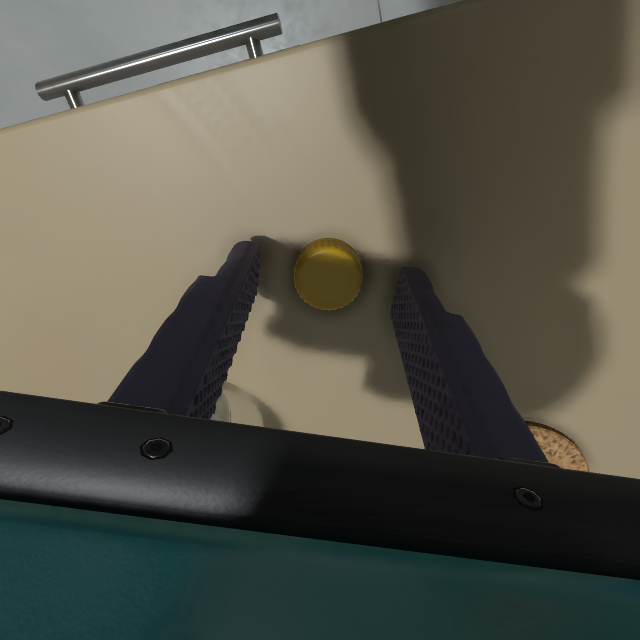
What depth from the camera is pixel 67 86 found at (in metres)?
0.309

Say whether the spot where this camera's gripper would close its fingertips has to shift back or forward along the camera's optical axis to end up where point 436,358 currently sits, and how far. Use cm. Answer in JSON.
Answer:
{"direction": "back", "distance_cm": 7.2}

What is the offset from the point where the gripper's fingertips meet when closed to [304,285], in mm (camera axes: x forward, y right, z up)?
(2, -10, -2)

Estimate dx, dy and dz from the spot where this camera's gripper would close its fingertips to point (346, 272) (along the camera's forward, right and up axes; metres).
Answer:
(-0.001, 0.008, 0.003)

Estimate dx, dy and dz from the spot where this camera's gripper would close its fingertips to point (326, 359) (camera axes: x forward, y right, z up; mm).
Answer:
(33, 0, -38)

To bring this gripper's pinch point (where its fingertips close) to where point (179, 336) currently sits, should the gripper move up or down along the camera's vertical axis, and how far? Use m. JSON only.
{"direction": "down", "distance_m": 0.022}

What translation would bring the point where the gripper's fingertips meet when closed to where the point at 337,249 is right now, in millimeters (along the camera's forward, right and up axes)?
(-5, 4, 13)

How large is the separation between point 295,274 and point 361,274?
29 mm

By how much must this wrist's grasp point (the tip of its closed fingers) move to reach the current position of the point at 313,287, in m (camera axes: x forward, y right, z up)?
(0.002, -0.006, -0.003)

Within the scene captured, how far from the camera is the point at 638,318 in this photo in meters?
0.227

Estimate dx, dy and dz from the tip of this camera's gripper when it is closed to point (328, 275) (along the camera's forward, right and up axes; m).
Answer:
(-0.001, 0.000, 0.002)

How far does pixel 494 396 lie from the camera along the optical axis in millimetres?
120

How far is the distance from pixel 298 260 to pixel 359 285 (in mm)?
29

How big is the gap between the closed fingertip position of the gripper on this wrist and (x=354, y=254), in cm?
1.7

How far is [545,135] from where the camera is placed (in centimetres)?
19.1

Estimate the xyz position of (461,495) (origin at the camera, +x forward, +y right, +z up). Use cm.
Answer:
(7.2, 2.2, -2.7)

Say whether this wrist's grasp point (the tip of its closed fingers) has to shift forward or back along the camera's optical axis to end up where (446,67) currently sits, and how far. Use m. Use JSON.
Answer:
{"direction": "back", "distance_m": 0.026}

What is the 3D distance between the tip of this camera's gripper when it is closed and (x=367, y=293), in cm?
2.6

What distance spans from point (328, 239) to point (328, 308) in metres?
0.031

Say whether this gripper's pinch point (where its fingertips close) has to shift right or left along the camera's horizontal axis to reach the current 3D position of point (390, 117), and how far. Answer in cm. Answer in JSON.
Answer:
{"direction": "right", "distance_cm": 2.5}
